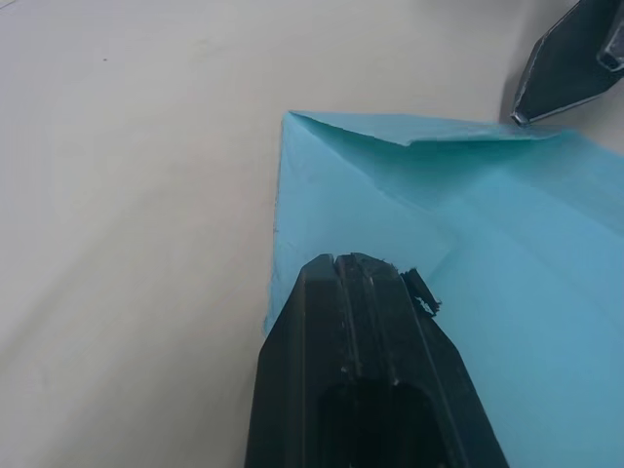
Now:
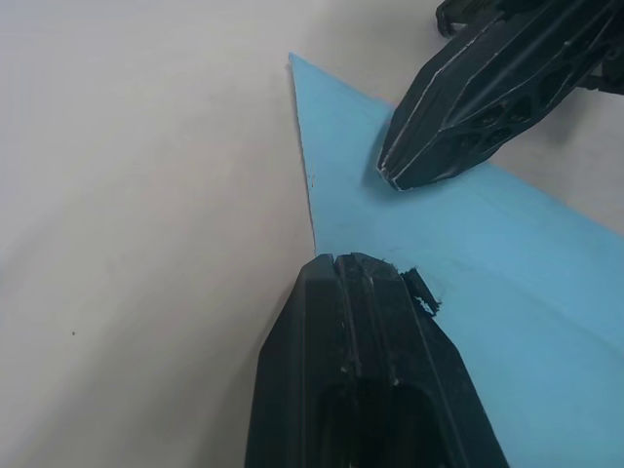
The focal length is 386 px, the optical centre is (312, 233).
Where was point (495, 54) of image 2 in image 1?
moved
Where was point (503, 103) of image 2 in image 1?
moved
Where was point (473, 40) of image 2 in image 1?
moved
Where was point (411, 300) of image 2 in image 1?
on the gripper
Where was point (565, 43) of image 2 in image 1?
moved
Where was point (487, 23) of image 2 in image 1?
moved
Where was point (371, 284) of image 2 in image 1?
on the gripper
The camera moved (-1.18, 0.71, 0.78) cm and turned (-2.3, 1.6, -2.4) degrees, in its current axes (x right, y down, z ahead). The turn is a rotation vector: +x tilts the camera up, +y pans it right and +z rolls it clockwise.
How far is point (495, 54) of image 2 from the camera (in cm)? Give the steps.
In image 1: it moved, so can't triangulate
Depth ≈ 8.9 cm
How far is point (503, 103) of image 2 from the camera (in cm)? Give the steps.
In image 1: it moved, so can't triangulate
Depth ≈ 9.2 cm
